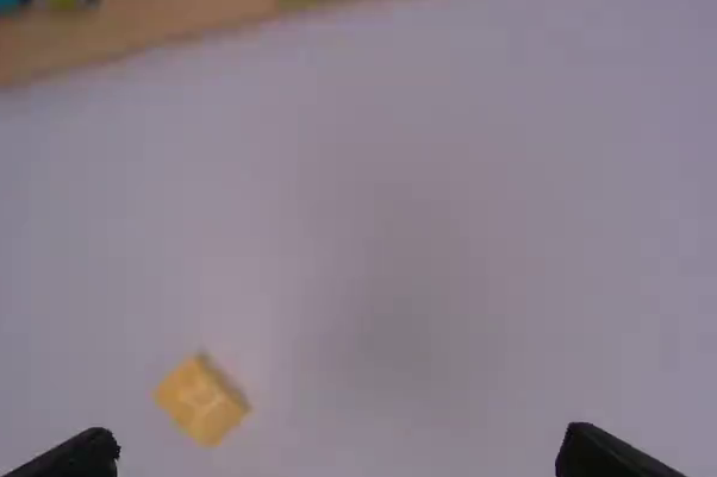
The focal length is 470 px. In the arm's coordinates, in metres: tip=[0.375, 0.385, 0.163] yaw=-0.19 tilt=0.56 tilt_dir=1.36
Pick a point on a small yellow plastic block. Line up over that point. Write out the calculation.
Small yellow plastic block: at (194, 394)
Spot straight below the gripper: (338, 370)
Error right in the image ≈ -0.085 m
Error up in the image ≈ -0.012 m
Image right, in the arm's axes = (cos(yaw), sin(yaw)) = (cos(-0.19), sin(-0.19)) = (0.982, -0.189)
Image up, in the arm's axes = (-sin(yaw), cos(yaw)) = (0.189, 0.982)
Move = error right * image right + error up * image up = -0.085 * (0.982, -0.189) + (-0.012) * (0.189, 0.982) = (-0.086, 0.004) m
Target = tip + move = (0.375, 0.385) + (-0.086, 0.004) = (0.289, 0.389) m
Length of the move = sqrt((-0.086)^2 + 0.004^2) = 0.086 m
Lined up to begin with (within 0.02 m)? 0.086 >= 0.02, so no
